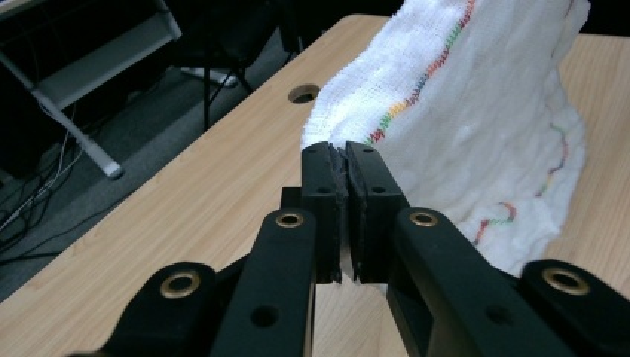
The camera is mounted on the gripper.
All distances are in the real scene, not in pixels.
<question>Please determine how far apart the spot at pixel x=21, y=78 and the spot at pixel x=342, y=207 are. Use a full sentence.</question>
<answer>Between the spot at pixel x=21, y=78 and the spot at pixel x=342, y=207, the distance is 1812 millimeters.</answer>
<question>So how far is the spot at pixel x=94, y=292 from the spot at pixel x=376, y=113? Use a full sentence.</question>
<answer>The straight-line distance between the spot at pixel x=94, y=292 and the spot at pixel x=376, y=113 is 351 millimeters.</answer>
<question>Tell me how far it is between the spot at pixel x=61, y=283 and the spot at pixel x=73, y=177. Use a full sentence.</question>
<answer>The spot at pixel x=61, y=283 and the spot at pixel x=73, y=177 sit about 1533 millimeters from each other.</answer>
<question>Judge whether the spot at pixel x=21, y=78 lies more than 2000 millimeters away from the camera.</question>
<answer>No.</answer>
